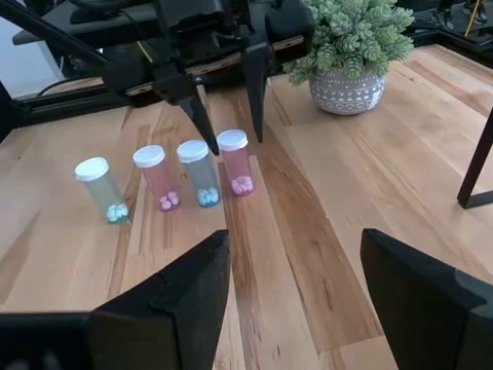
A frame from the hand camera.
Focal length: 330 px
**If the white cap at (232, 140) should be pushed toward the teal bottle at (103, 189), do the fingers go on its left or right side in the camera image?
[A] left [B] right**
B

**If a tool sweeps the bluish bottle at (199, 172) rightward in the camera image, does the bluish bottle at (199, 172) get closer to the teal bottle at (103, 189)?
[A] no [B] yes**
A

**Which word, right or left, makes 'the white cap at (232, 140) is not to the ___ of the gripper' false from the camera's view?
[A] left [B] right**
A

